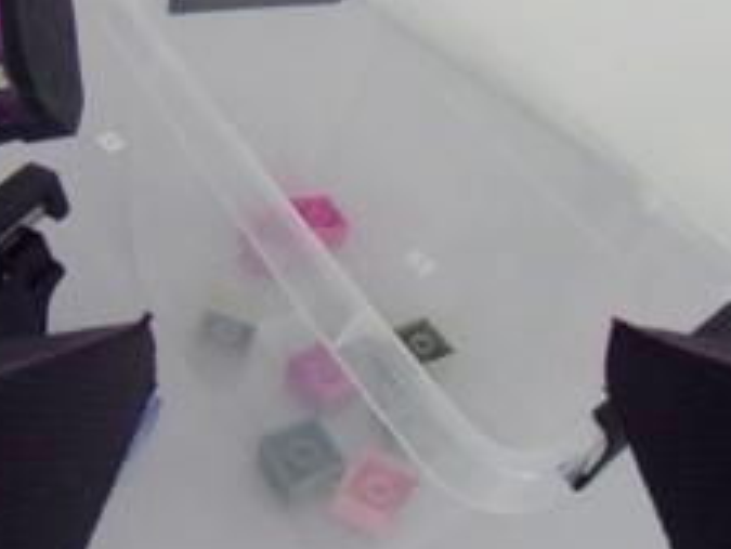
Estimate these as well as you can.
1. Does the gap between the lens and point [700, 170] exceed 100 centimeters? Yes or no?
no
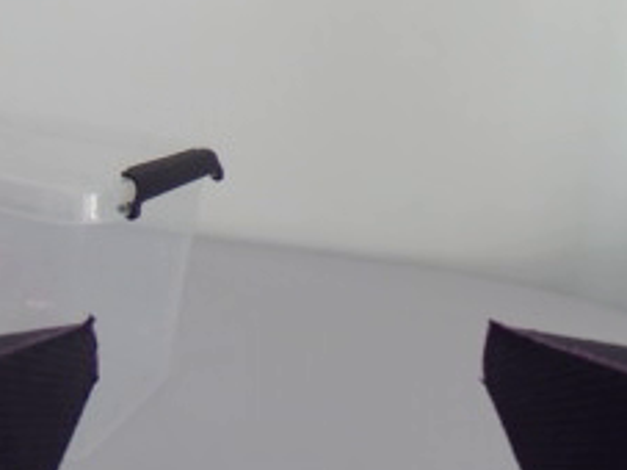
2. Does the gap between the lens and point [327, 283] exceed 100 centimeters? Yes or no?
no
